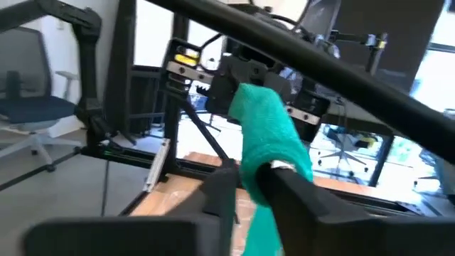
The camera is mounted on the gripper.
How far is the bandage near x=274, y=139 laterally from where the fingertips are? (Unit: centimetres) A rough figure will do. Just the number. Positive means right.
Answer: 1
